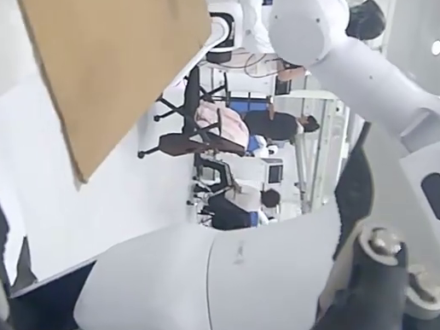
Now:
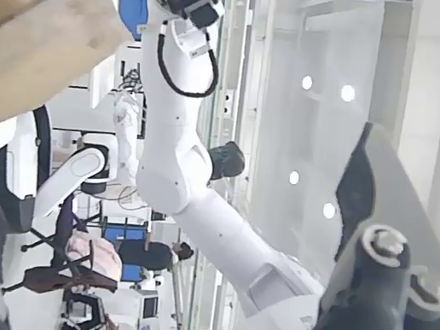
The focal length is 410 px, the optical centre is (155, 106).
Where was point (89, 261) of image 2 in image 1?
[217, 128]
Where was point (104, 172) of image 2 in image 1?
[229, 41]
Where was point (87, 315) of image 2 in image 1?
[216, 179]
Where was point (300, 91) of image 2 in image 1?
out of view
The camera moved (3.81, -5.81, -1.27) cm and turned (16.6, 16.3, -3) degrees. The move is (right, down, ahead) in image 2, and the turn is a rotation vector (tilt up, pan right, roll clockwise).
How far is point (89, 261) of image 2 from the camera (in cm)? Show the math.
In image 1: (217, 128)
Lens distortion: small
Corrected for the turn = (217, 128) rotated by (-16.6, -16.3, 3) degrees = (94, 253)
Parallax in y = 253 − 261 = -8 px, too small to triangulate
Depth by eye ≈ 267.3 cm
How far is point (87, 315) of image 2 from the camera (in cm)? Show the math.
In image 1: (216, 179)
Lens distortion: too large to triangulate
Depth by eye ≈ 391.3 cm
